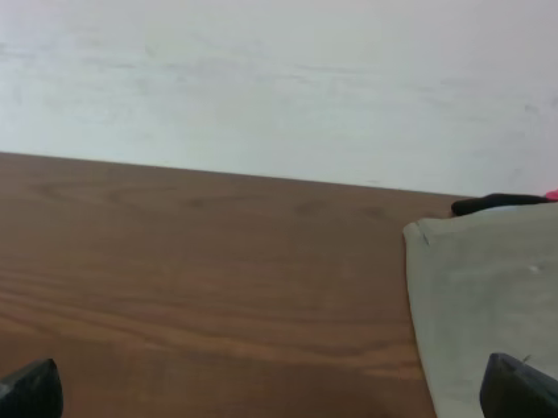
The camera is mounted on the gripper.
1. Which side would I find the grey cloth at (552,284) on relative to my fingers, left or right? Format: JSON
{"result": "right"}
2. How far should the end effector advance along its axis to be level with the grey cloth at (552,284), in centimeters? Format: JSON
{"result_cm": 23.8}
